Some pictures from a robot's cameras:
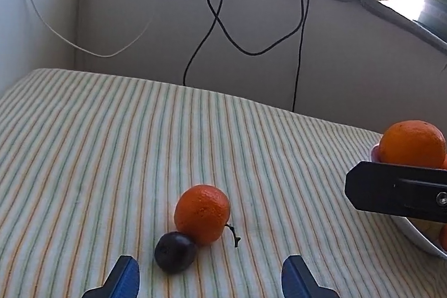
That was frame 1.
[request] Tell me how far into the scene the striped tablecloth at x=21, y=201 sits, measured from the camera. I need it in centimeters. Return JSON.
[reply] {"estimate_cm": 17.1}
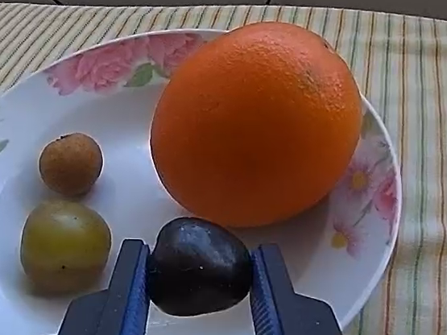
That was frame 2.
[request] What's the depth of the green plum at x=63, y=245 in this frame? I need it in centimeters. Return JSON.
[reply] {"estimate_cm": 15.6}
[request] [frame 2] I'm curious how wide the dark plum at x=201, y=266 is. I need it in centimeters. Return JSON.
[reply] {"estimate_cm": 2.4}
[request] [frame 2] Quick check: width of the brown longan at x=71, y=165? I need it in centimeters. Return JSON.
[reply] {"estimate_cm": 2.5}
